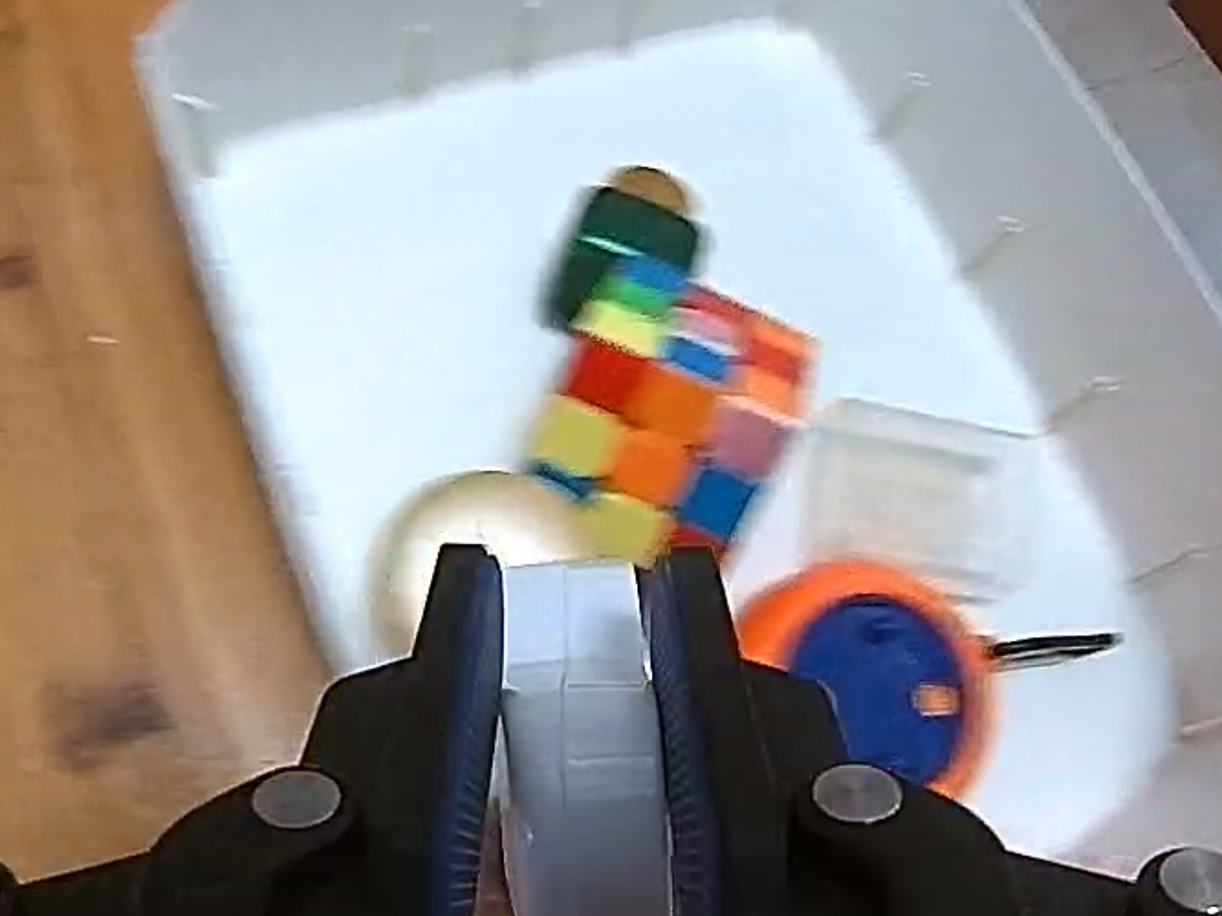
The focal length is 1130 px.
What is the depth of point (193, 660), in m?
0.268
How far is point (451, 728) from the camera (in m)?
0.086
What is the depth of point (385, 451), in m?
0.306
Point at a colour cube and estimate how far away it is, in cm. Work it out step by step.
Pixel: (664, 427)
Edge pixels: (567, 373), (765, 478)
Apparent size = √((765 − 567)² + (478 − 373)²) = 224 px
Physical size ≈ 5.1 cm
Distance = focal length × physical size ÷ apparent size = 1130 × 5.1 ÷ 224 = 25.7 cm
